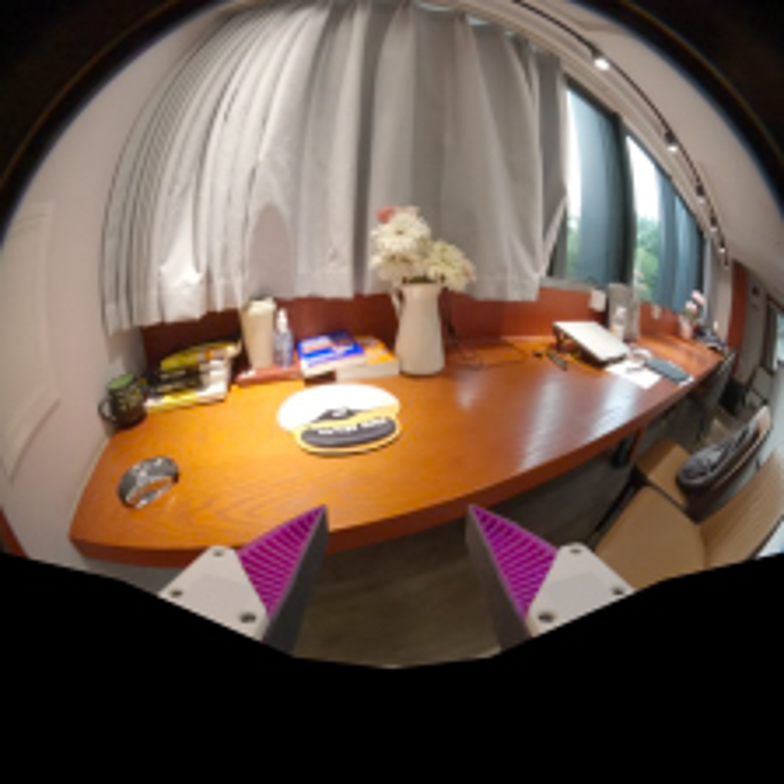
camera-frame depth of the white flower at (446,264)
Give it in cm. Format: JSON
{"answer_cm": 59.7}

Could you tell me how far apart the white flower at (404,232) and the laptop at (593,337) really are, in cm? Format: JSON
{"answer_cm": 80.4}

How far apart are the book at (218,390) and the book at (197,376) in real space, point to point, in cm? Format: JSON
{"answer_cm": 7.2}

